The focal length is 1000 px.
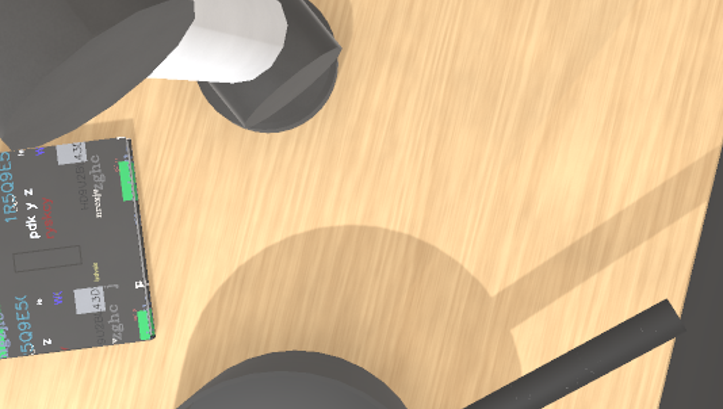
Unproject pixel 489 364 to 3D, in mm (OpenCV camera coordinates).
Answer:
(91, 114, 706)

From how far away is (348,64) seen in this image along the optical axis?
2.329 feet

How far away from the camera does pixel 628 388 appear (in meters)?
0.706

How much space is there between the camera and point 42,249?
2.272 ft

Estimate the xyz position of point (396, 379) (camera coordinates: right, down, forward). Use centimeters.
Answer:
(2.4, 12.4, 70.7)

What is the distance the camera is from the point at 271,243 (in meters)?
0.708

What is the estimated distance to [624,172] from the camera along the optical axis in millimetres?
708

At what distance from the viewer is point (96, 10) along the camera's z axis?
0.931 feet

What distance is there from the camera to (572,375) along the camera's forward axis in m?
0.574

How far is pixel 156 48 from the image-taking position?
33.1cm

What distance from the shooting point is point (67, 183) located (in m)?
0.693
